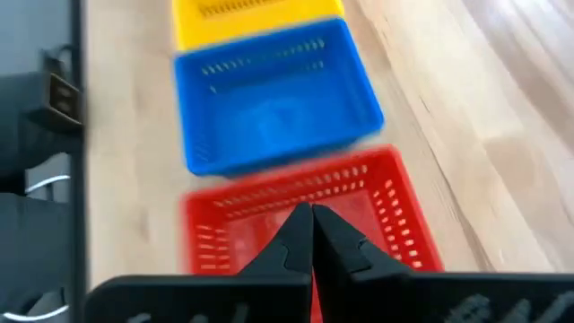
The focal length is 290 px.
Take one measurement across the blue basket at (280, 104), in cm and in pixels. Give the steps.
Actual span ≈ 15.2 cm
Edge pixels: (182, 120), (367, 77)
Apparent span = √((367 - 182)² + (120 - 77)²) = 190 px
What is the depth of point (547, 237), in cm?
24.9
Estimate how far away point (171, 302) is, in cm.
3.5
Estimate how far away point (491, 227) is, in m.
0.255
